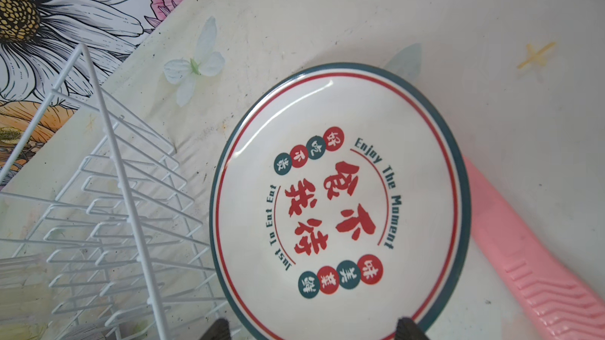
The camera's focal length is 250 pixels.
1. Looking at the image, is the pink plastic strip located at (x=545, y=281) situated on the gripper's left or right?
Right
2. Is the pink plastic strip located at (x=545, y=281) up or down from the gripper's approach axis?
Down
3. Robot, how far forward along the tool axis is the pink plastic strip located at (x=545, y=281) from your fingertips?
Approximately 43mm
